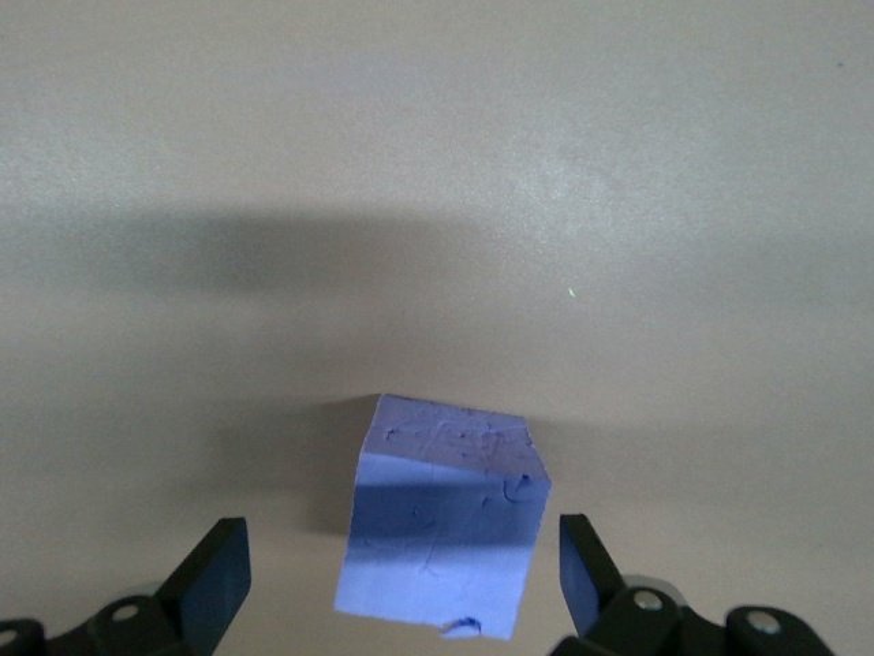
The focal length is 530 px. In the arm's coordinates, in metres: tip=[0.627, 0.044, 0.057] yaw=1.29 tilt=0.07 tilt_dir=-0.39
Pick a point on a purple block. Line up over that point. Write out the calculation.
Purple block: at (454, 484)
Where the gripper would land: (405, 517)
Offset right in the picture ~ 0.016 m
Offset up in the picture ~ 0.011 m
Picture right, in the arm's axes = (cos(yaw), sin(yaw)) = (cos(1.29), sin(1.29)) = (0.277, 0.961)
Picture up, in the arm's axes = (-sin(yaw), cos(yaw)) = (-0.961, 0.277)
Move = offset right * picture right + offset up * picture up = 0.016 * (0.277, 0.961) + 0.011 * (-0.961, 0.277) = (-0.006, 0.018) m
Goal = tip + move = (0.627, 0.044) + (-0.006, 0.018) = (0.621, 0.062) m
Distance to move = sqrt((-0.006)**2 + 0.018**2) = 0.019 m
Already lined up (within 0.02 m)? 0.019 < 0.02, so yes
